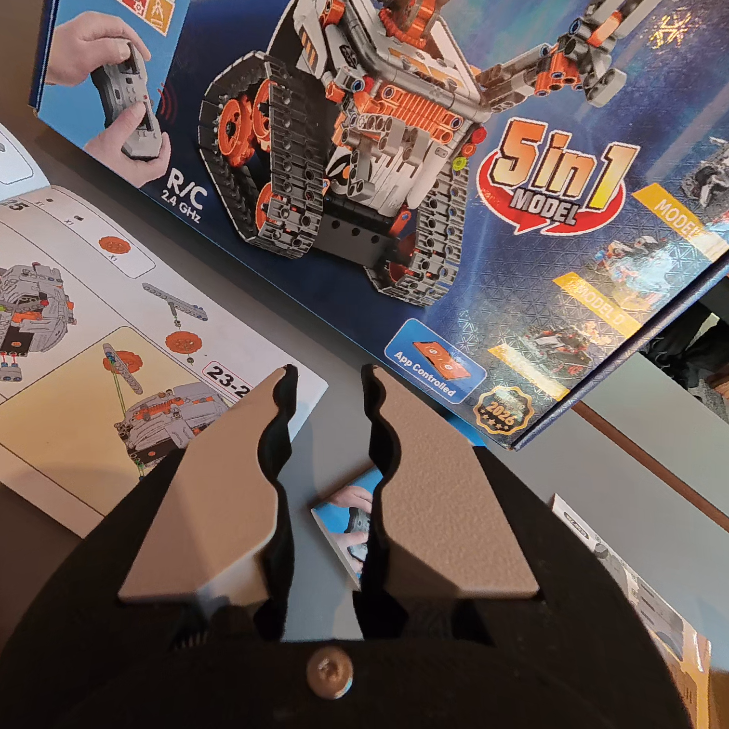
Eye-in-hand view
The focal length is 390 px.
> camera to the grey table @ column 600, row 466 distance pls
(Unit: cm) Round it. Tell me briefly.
31 centimeters, roughly.
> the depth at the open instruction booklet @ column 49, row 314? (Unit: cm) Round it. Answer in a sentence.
I'd estimate 16 centimeters.
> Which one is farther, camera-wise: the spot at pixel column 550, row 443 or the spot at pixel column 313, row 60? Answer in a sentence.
The more distant is the spot at pixel column 550, row 443.
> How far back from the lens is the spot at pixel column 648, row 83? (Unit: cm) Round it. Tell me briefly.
Approximately 17 centimeters.
